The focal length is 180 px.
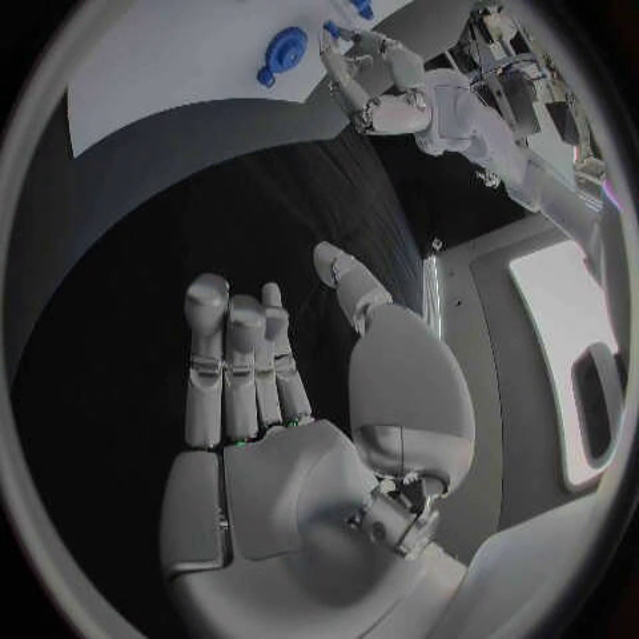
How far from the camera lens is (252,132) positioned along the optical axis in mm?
276

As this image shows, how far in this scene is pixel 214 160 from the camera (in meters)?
0.262
